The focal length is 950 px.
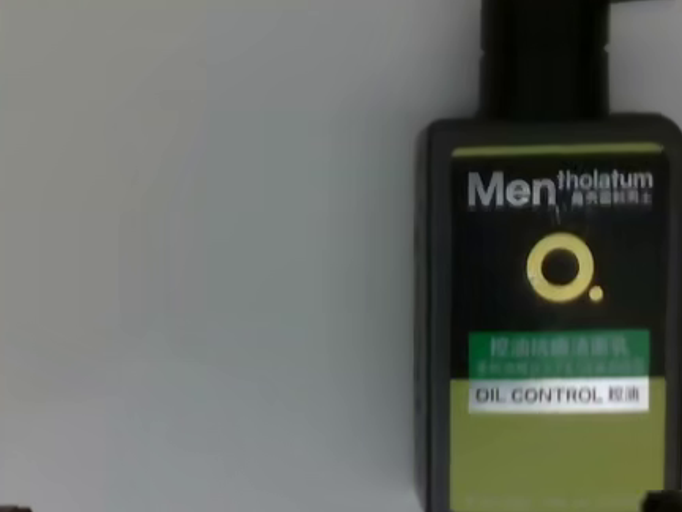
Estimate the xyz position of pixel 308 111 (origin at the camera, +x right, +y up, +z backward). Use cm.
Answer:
(-0.9, 4.1, -27.1)

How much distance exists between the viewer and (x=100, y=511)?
27.7cm

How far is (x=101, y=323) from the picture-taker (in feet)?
0.896

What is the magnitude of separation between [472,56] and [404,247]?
0.056 meters

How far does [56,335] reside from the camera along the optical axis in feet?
0.896

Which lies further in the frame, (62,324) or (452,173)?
(62,324)

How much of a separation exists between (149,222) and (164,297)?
0.072 feet

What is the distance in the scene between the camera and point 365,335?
0.901 feet

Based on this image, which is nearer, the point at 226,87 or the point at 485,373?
the point at 485,373

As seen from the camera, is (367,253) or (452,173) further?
(367,253)

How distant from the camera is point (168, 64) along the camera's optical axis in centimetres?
26.9

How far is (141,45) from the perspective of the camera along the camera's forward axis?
10.59 inches

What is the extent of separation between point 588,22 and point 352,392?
11.7 cm

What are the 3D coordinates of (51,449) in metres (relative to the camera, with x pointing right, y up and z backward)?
(-0.084, -0.056, -0.275)

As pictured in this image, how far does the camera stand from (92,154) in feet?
0.887

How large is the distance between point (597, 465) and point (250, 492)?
99 mm

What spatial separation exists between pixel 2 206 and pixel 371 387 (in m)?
0.117

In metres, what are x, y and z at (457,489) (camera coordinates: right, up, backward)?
(0.029, -0.059, -0.241)

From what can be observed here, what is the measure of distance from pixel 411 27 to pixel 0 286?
0.137 meters

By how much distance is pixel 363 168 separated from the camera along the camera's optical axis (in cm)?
27.2

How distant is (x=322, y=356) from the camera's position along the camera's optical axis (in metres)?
0.275
